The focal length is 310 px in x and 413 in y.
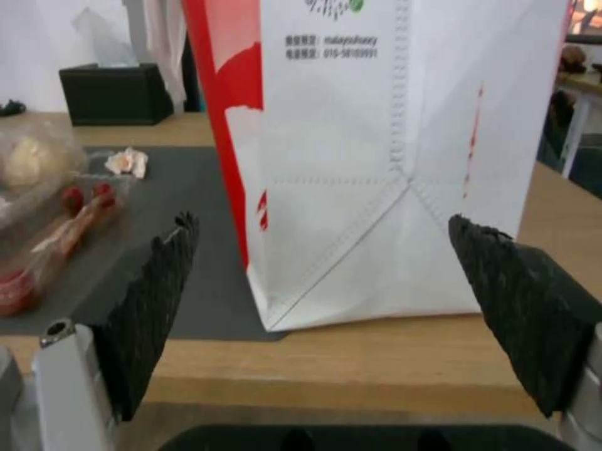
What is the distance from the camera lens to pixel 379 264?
22.7 cm

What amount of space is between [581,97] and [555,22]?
1.416 m

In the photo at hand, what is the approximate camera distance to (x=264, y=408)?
0.747 ft

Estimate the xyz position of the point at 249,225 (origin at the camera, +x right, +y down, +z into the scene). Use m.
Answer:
(-0.039, 0.000, 0.234)

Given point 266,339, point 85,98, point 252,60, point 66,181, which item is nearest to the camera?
point 252,60

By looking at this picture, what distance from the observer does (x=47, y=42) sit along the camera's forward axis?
0.811m

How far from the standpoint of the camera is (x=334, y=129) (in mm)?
199

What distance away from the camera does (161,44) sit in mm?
255

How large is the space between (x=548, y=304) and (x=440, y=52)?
0.147 meters

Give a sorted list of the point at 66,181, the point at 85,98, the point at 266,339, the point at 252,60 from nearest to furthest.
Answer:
the point at 252,60 < the point at 266,339 < the point at 66,181 < the point at 85,98

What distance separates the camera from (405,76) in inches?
7.50

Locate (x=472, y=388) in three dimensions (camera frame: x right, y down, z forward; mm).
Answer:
(123, 88, 219)

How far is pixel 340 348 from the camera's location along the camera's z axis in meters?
0.238

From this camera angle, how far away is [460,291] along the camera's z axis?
0.809ft

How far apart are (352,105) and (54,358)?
0.174 m

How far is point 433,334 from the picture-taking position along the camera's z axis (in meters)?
0.249

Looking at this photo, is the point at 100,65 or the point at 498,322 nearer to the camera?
the point at 498,322

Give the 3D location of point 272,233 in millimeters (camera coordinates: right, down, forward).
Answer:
(-21, 5, 222)

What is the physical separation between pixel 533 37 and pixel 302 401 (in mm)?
236

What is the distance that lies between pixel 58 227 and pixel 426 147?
1.320 ft

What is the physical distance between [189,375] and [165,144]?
1.583ft

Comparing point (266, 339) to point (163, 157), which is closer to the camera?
point (266, 339)

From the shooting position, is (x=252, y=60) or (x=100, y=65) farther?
(x=100, y=65)
